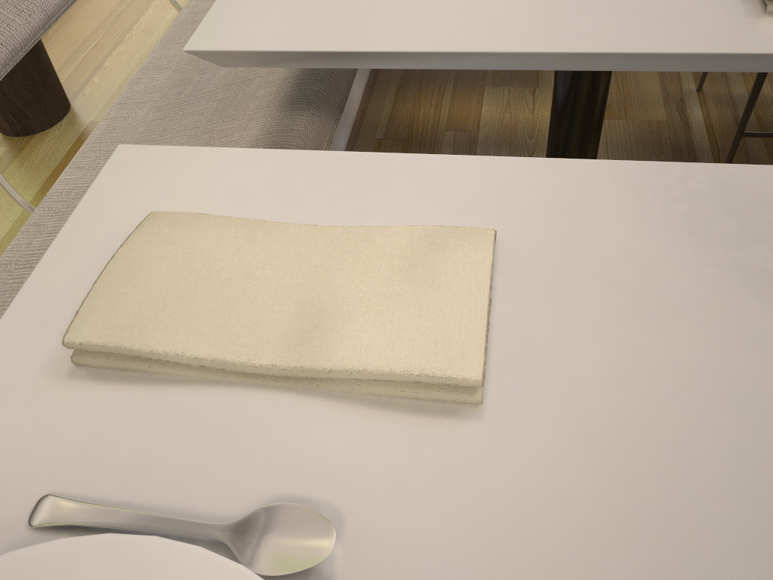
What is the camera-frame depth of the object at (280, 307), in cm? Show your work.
Opposite edges: (80, 304), (488, 340)
True size across the view ≈ 28.5 cm
Apparent size = sqrt((488 - 80)^2 + (340 - 304)^2) = 410 px
Focal length ≈ 670 px
Depth = focal length * true size / apparent size = 670 * 28.5 / 410 = 46.6 cm
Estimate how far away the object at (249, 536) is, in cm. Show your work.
Opposite edges: (32, 527), (334, 536)
True size across the view ≈ 16.4 cm
Apparent size = sqrt((334 - 32)^2 + (536 - 527)^2) = 302 px
Depth = focal length * true size / apparent size = 670 * 16.4 / 302 = 36.4 cm
